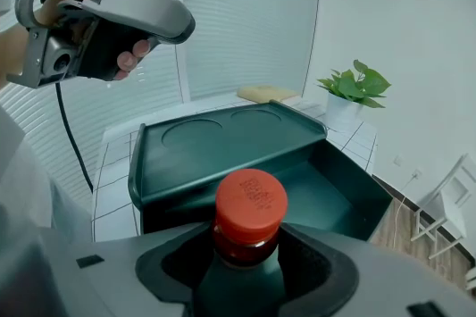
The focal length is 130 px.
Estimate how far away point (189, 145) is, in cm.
14.9
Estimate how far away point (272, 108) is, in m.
0.25
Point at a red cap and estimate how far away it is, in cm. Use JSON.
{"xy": [250, 196], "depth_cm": 6.6}
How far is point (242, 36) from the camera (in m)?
0.51
